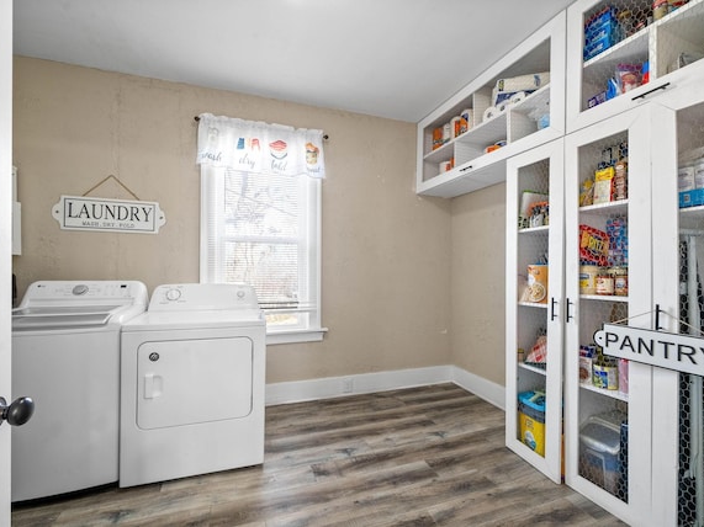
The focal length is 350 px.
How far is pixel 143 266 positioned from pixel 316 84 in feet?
6.06

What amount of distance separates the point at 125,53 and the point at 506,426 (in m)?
3.44

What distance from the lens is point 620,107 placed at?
5.07 ft

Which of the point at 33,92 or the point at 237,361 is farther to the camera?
the point at 33,92

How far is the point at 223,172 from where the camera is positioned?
2732 mm

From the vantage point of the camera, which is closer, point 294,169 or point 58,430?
point 58,430

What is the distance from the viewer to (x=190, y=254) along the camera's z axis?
8.66 feet

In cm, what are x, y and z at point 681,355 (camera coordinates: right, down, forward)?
(126, 35, 132)

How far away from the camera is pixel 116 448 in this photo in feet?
5.79

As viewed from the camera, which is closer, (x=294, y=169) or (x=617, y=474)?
(x=617, y=474)

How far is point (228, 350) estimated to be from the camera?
1908 millimetres

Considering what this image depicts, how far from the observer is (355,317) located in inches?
122

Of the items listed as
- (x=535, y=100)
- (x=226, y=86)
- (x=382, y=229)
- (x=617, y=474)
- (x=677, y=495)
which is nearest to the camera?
(x=677, y=495)

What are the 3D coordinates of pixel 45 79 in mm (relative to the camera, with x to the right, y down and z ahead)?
(-2047, -1231, 2354)

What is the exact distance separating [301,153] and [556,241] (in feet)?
6.51

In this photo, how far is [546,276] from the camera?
1951 millimetres

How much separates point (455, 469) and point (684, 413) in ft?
3.58

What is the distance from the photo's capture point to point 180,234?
262 centimetres

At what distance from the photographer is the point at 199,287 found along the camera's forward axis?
2.48m

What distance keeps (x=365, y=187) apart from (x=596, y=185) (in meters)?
1.83

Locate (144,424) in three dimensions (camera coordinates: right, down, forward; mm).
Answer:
(-1055, 821, 1792)

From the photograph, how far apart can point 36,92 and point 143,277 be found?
1383 mm

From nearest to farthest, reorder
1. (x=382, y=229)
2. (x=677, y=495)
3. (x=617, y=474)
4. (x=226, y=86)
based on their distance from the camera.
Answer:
(x=677, y=495) → (x=617, y=474) → (x=226, y=86) → (x=382, y=229)
